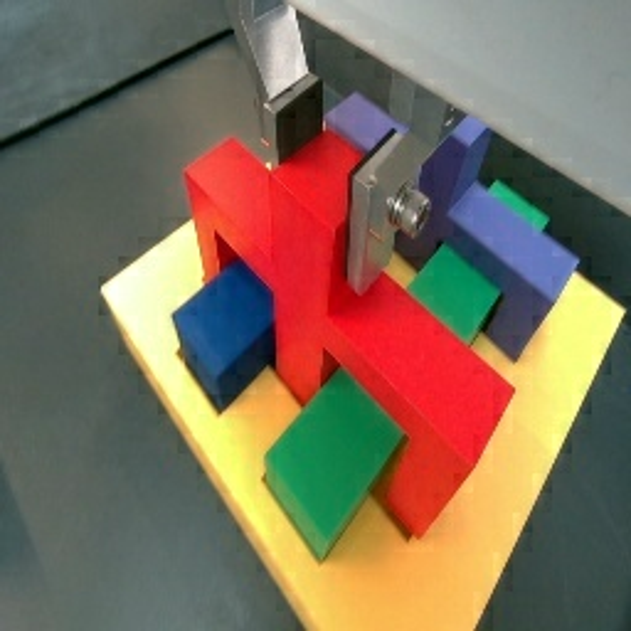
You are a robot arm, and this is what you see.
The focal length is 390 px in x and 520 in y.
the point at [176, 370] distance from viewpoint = 206mm
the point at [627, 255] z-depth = 286mm
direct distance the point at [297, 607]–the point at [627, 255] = 300mm
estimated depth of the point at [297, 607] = 182mm
